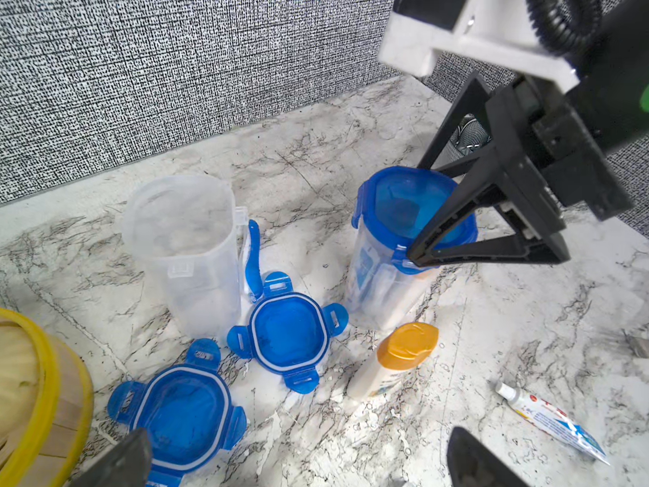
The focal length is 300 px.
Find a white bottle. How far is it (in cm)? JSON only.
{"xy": [405, 348], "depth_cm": 19.5}
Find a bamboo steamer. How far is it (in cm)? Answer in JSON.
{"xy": [5, 474], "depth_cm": 18.5}
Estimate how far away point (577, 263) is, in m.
0.403
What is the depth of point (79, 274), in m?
0.328
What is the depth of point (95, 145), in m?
0.415
